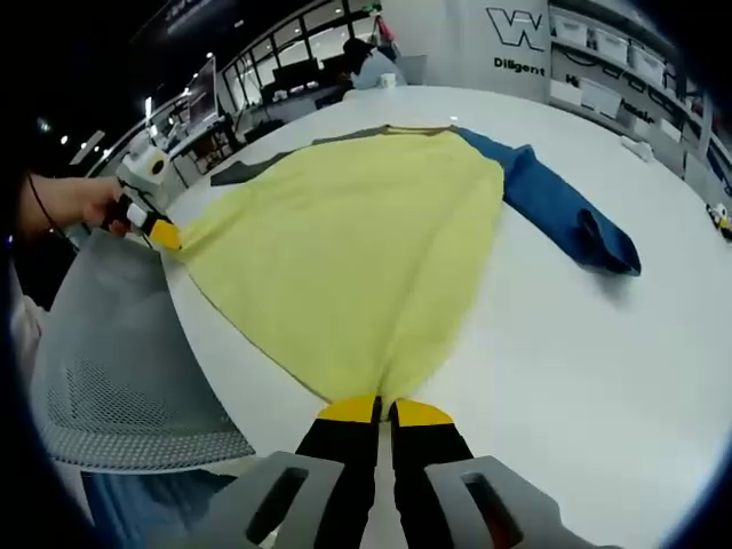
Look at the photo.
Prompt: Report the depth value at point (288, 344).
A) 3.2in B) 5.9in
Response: B

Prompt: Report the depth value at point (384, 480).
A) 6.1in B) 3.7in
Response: B

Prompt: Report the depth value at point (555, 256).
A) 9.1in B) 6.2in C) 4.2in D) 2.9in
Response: B

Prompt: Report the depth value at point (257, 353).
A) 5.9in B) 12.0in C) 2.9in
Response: A

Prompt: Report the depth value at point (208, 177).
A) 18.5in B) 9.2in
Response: A

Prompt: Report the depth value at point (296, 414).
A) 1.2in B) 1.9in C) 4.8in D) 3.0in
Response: C

